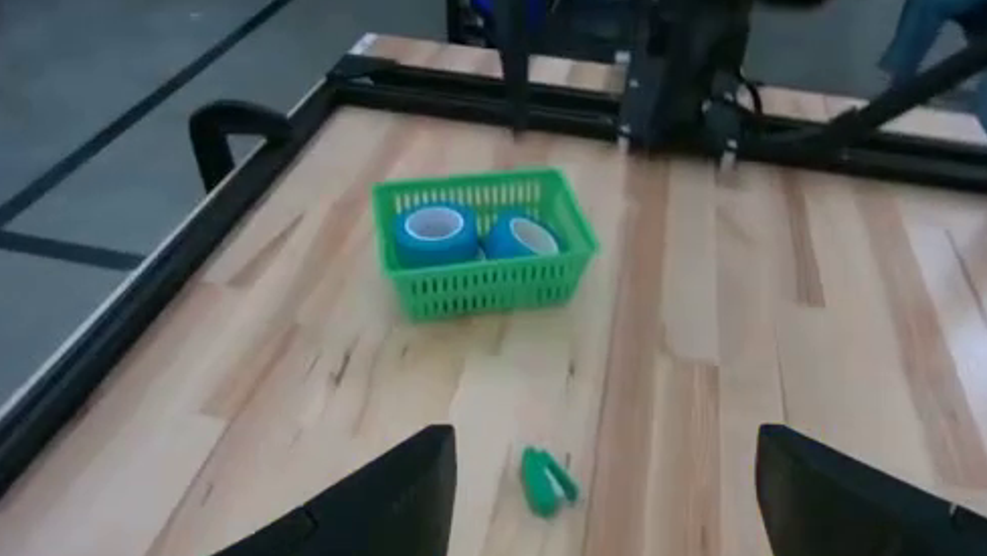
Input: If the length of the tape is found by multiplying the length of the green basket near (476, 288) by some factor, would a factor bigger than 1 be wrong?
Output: yes
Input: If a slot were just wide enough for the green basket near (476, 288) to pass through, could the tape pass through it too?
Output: yes
